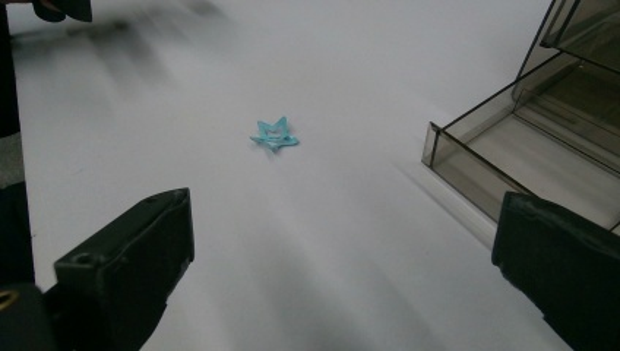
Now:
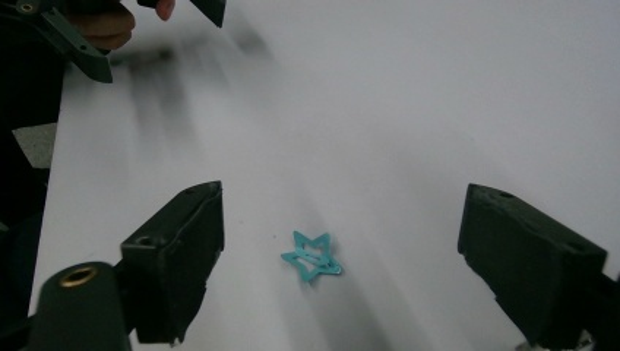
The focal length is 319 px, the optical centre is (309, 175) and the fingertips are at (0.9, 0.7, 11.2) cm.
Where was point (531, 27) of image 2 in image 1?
out of view
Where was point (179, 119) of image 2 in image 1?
[151, 65]
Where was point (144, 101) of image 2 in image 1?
[112, 58]
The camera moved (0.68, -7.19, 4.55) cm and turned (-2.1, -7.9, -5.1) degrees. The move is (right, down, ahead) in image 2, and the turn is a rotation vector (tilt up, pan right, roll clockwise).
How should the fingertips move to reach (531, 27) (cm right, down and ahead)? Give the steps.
Same point in image 1: out of view, so can't triangulate
Depth ≈ 23.6 cm
Right of the camera ≈ 16.6 cm
Down from the camera ≈ -11.1 cm
Offset = (right, down, depth) − fingertips = (16.6, -11.1, 23.6) − (0.9, 0.7, 11.2) = (15.7, -11.8, 12.4) cm
Between the fingers? no
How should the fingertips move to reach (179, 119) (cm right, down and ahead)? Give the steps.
Same point in image 1: (151, 65)
Lens distortion: small
Corrected for the turn = (151, 65) rotated by (2.1, 7.9, 5.1) degrees = (211, 47)
Disparity in y = 47 − 119 = -72 px
Pixels from centre = 47 − 175 = -128 px
Depth = (focal length × move down − pixels from centre × move ahead) ÷ disparity = (319 × (-7.19) − (-128) × 4.55) ÷ (-72) = (-2293.61 − (-582.4)) ÷ (-72) = -1711.21 ÷ (-72) = 23.8 cm
Right of the camera = (x − centre x) × depth ÷ focal length = (179 − 309) × 23.8 ÷ 319 = -9.7 cm
Down from the camera = (y − centre y) × depth ÷ focal length = (119 − 175) × 23.8 ÷ 319 = -4.2 cm
Offset = (right, down, depth) − fingertips = (-9.7, -4.2, 23.8) − (0.9, 0.7, 11.2) = (-10.6, -4.9, 12.6) cm
Between the fingers? no
